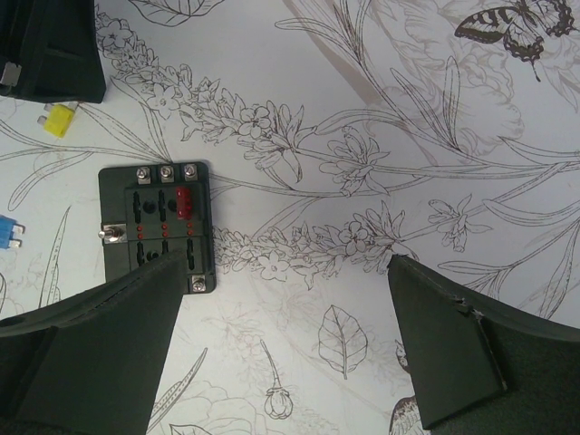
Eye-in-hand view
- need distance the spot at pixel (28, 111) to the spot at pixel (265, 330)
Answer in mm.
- around 213 millimetres
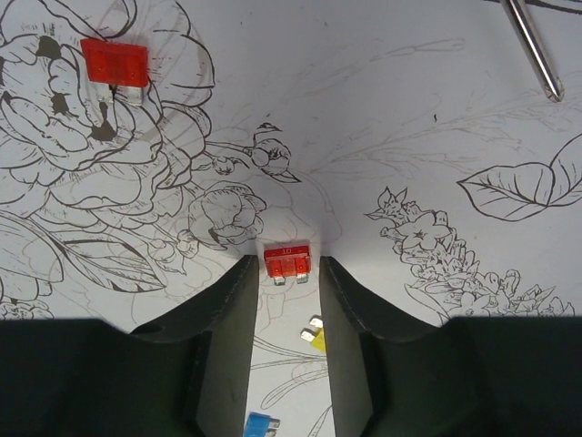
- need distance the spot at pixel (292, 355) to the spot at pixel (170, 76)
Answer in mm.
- around 139 millimetres
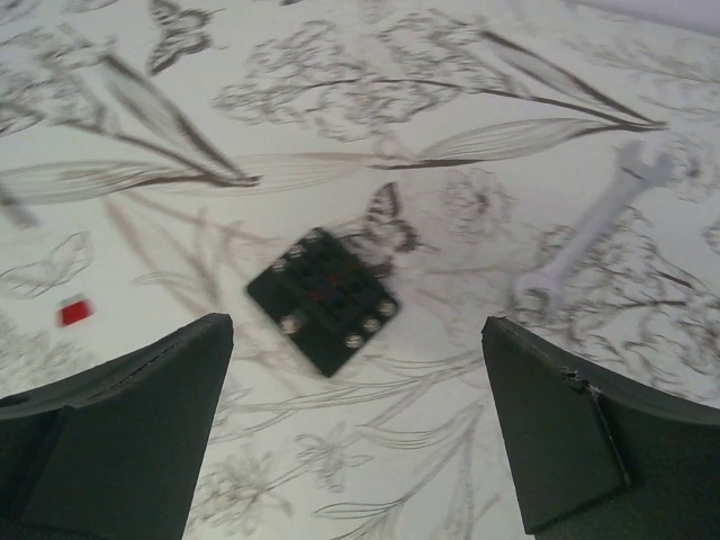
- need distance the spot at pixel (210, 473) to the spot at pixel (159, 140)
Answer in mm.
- around 251 millimetres
